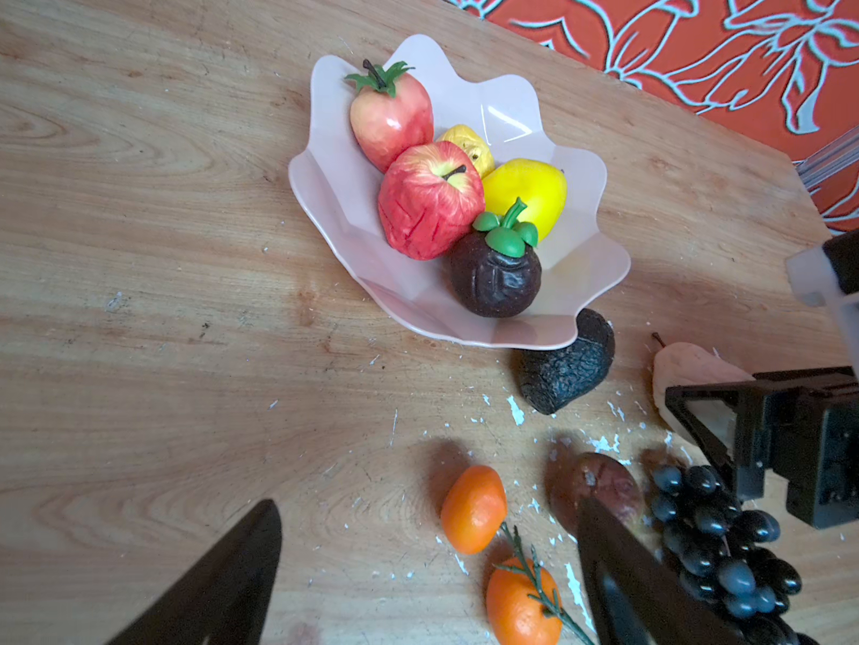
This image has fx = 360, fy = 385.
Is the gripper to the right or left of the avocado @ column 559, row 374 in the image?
left

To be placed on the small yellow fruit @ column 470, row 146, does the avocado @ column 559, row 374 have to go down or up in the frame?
up

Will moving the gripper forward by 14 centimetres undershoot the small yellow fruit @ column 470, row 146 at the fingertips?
yes

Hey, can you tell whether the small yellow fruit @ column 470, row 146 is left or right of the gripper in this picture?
right

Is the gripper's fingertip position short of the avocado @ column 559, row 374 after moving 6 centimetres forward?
yes

